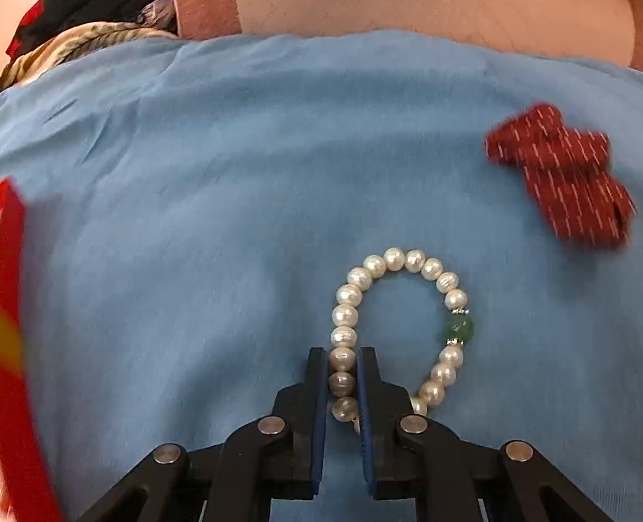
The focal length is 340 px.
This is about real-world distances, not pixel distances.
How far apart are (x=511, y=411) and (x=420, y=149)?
0.472 feet

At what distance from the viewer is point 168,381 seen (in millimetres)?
114

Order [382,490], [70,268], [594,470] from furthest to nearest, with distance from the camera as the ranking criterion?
[70,268] → [594,470] → [382,490]

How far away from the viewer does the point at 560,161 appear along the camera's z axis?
0.134 m

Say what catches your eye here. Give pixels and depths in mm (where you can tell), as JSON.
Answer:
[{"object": "blue cloth", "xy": [235, 178], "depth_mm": 171}, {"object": "pearl bracelet", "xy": [403, 332]}]

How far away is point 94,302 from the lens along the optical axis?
0.134m

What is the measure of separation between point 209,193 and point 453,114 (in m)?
0.165

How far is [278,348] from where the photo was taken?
0.121 meters

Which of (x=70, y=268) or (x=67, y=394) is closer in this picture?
(x=67, y=394)

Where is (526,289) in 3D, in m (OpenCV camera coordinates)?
(0.091, 0.012, 0.132)

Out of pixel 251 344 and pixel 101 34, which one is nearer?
pixel 251 344

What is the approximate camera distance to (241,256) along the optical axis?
14.3 cm

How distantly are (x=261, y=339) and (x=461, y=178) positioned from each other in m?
0.132

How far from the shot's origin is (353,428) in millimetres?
105

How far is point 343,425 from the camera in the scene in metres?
0.106

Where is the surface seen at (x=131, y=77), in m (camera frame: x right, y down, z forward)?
(-0.209, -0.200, 0.289)

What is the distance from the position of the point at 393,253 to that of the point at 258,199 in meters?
0.070

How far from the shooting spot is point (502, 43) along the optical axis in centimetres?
34.8
